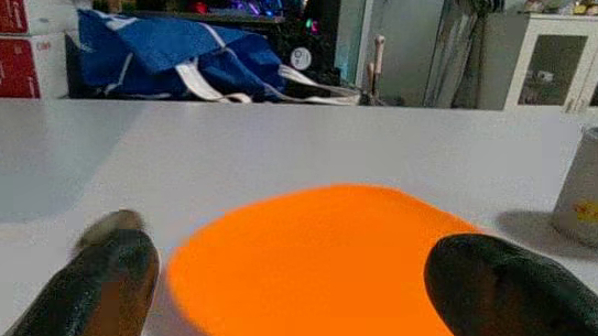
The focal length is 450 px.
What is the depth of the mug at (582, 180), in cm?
35.0
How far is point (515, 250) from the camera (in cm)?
8.2
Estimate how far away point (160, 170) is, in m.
0.45
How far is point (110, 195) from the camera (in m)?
0.38
